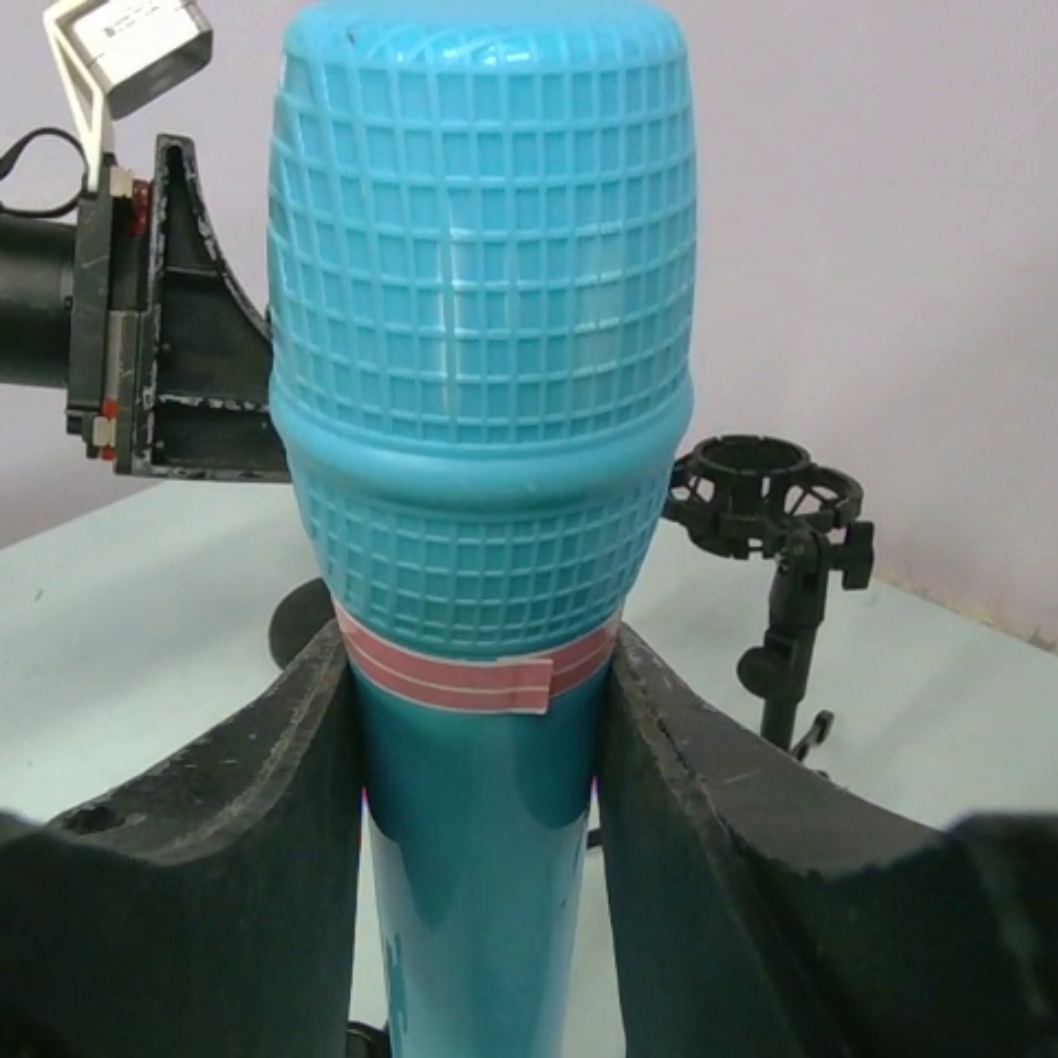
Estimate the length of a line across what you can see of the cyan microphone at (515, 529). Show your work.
True span ≈ 3.7 cm
Edge pixels: (307, 529), (653, 529)
Span in pixels = 653 − 307 = 346 px
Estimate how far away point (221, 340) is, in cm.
29.5
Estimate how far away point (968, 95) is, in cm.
52.5
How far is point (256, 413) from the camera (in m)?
0.30
